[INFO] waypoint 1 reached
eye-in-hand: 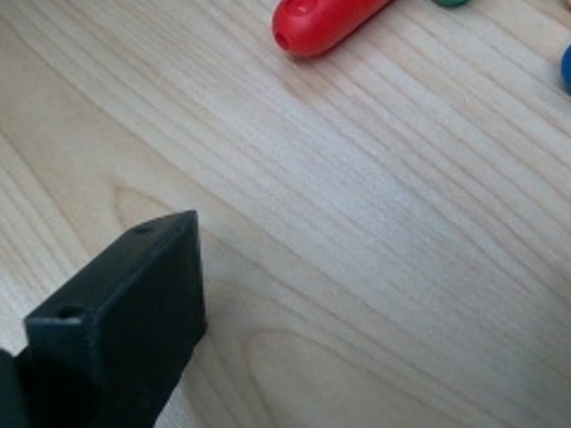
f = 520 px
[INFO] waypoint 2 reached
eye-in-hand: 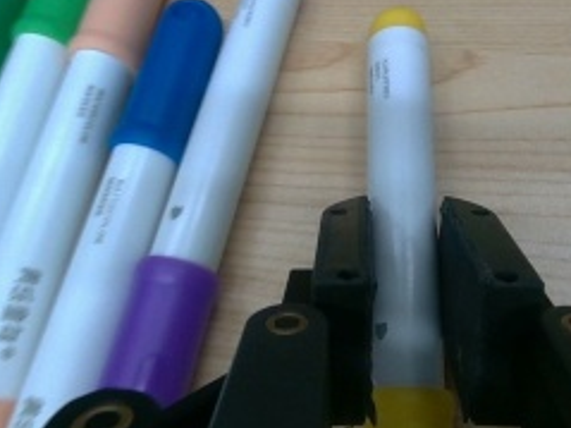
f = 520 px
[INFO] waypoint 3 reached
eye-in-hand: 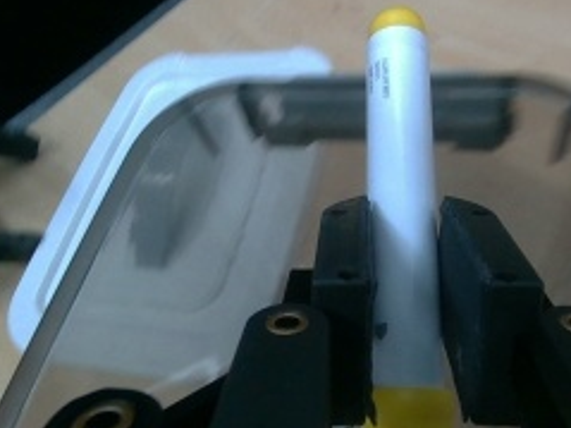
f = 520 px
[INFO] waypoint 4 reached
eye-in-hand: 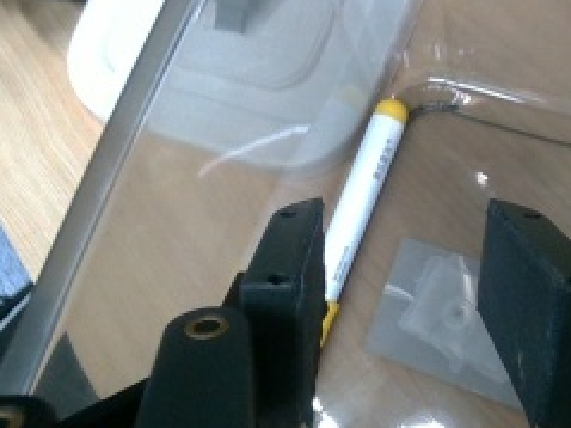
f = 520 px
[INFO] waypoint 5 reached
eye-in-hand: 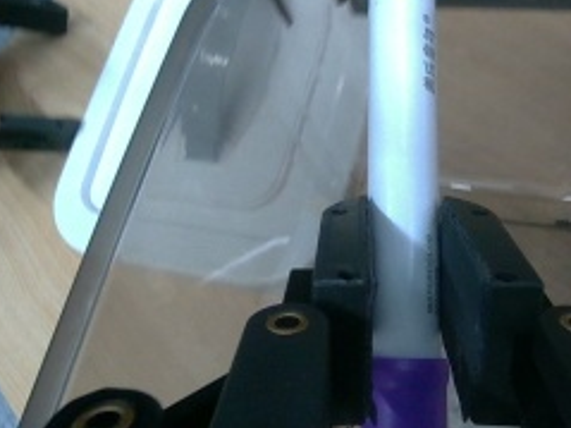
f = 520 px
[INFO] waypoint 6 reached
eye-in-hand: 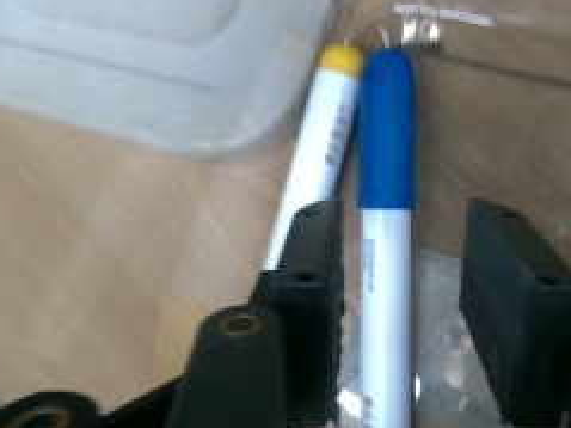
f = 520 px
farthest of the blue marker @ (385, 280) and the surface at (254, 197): the surface at (254, 197)
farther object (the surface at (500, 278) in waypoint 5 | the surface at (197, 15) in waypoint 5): the surface at (197, 15) in waypoint 5
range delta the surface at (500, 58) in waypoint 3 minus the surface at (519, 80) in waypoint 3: 174 millimeters
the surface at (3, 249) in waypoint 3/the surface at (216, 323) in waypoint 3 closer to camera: the surface at (216, 323) in waypoint 3
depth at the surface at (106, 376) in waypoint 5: 134 millimeters
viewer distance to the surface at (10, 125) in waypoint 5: 304 millimeters
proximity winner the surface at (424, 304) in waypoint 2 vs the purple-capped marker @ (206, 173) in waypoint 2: the surface at (424, 304) in waypoint 2
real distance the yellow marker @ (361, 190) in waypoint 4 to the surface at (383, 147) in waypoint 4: 21 millimeters
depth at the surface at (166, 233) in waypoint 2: 110 millimeters
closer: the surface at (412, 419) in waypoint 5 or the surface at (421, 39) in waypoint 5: the surface at (412, 419) in waypoint 5
